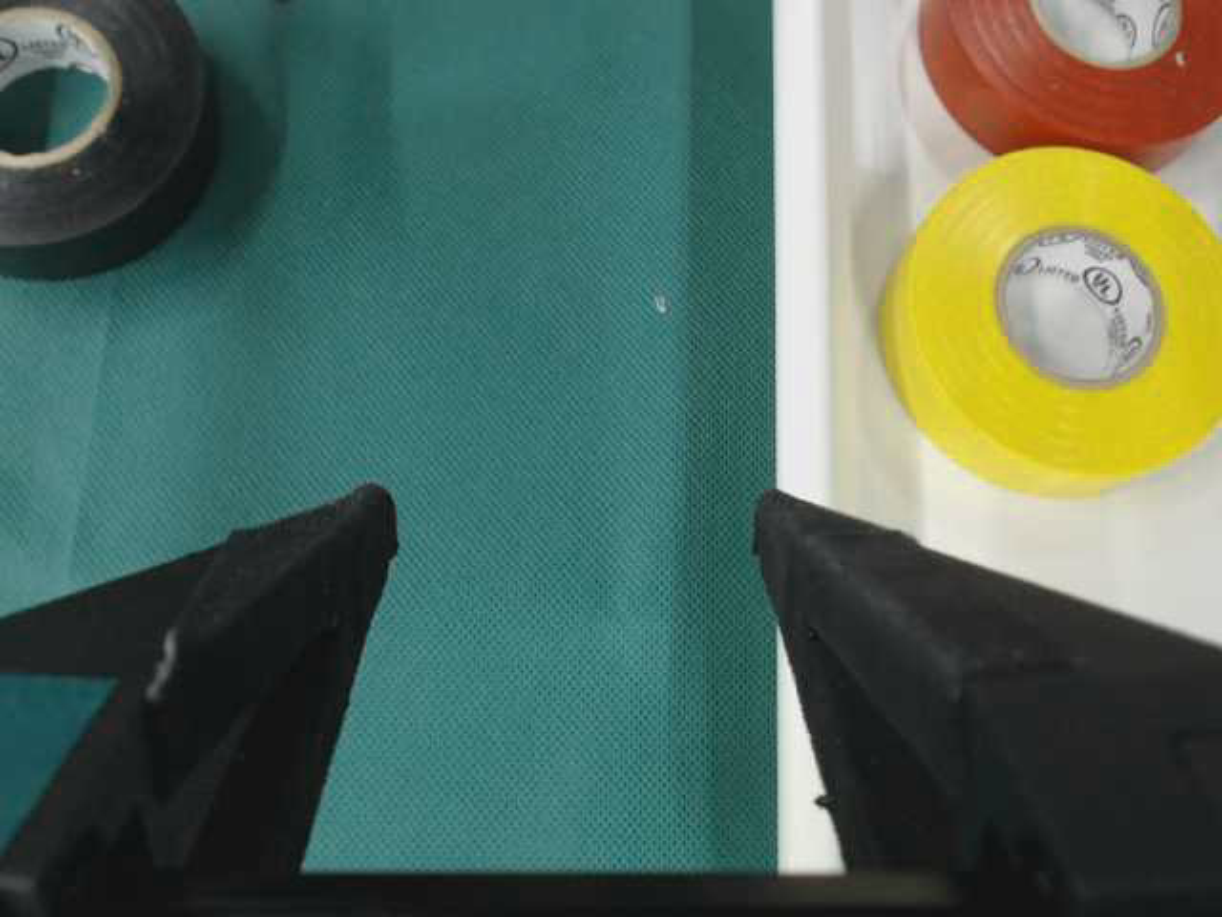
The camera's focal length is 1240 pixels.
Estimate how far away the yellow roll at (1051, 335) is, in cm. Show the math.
Actual size ~ 7.4 cm
Opposite edges: (1051, 149), (1051, 495)
Size in pixels = 495 - 149 = 346 px
Distance = focal length * actual size / size in pixels = 1240 * 7.4 / 346 = 26.5 cm
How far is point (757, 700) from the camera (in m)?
0.25
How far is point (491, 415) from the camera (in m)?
0.26
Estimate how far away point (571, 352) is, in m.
0.27
